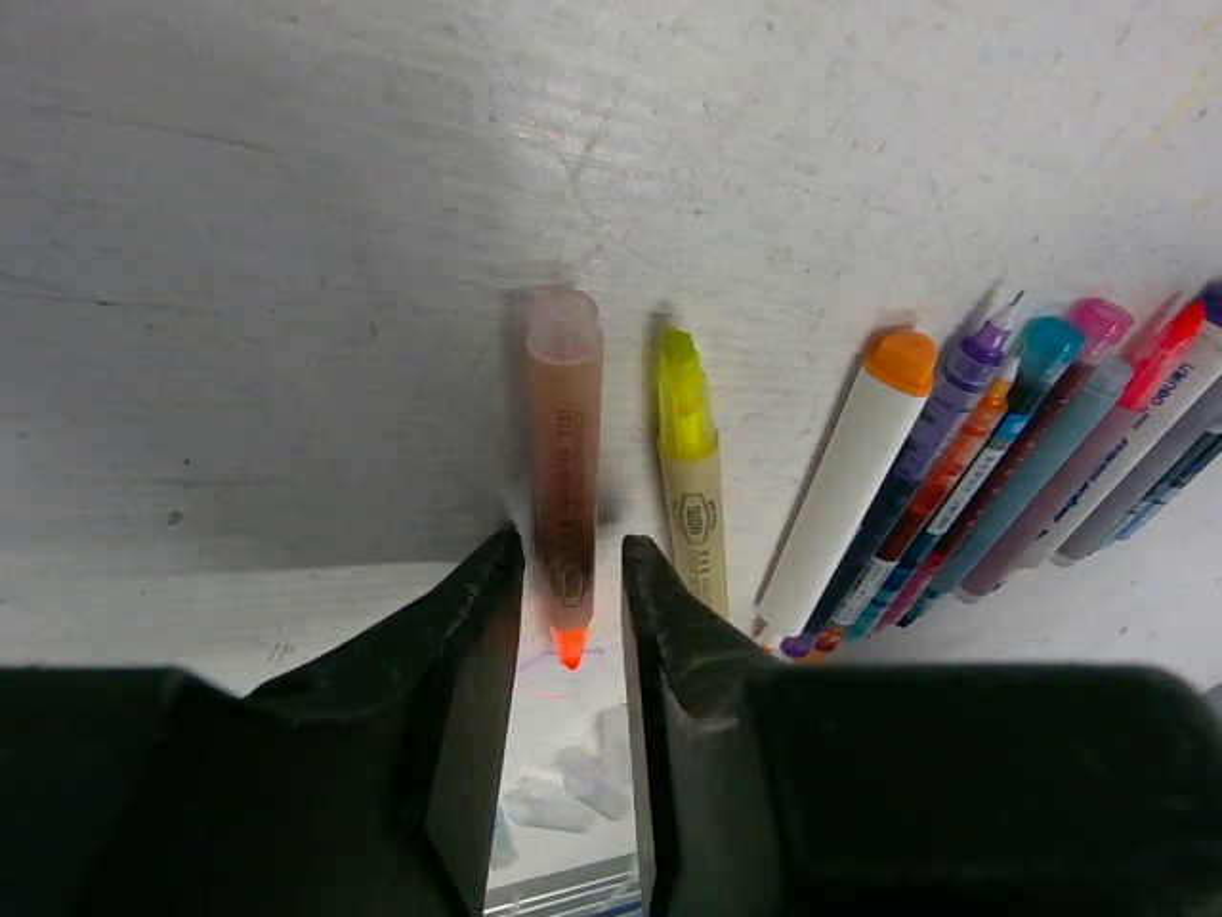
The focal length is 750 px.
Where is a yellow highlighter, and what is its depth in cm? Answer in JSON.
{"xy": [686, 451], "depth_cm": 13.2}
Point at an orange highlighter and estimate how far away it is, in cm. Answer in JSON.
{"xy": [564, 451], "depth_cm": 12.5}
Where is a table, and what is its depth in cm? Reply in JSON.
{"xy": [249, 287], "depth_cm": 9.5}
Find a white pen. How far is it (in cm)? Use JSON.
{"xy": [862, 469], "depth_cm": 15.4}
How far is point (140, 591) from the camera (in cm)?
12.6
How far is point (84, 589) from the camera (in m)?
0.12
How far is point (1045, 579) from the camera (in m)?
0.26
